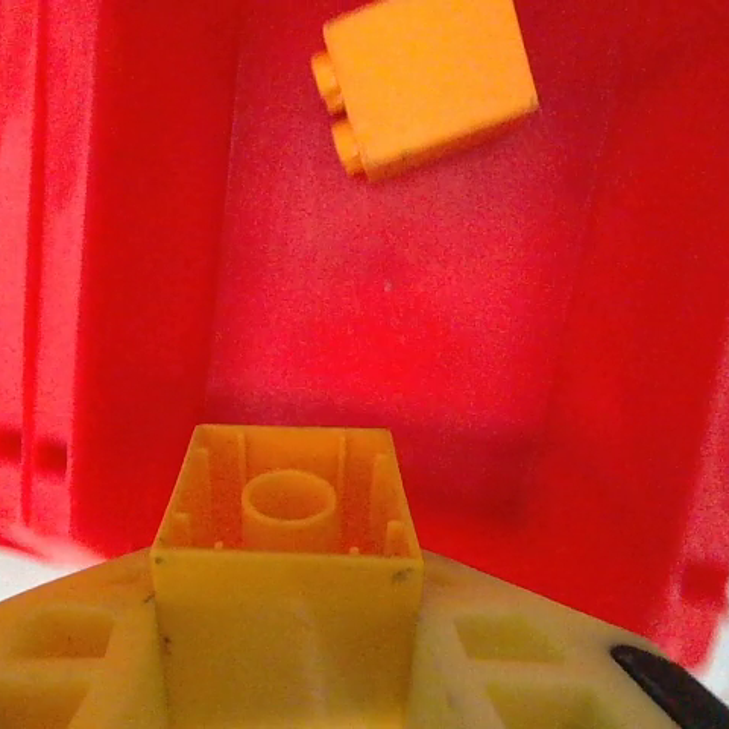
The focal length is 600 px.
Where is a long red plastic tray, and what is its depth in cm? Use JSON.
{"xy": [539, 304], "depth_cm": 15.9}
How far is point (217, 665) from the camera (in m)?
0.07
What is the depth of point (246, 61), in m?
0.16
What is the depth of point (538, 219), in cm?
15.5
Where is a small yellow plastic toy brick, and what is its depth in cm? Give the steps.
Position in the image: (427, 76)
Edges: (327, 105), (522, 46)
Size in the image = sqrt((522 - 327)**2 + (105 - 46)**2) = 204 px
Physical size ~ 4.2 cm
Depth = focal length * physical size / size in the image = 600 * 4.2 / 204 = 12.4 cm
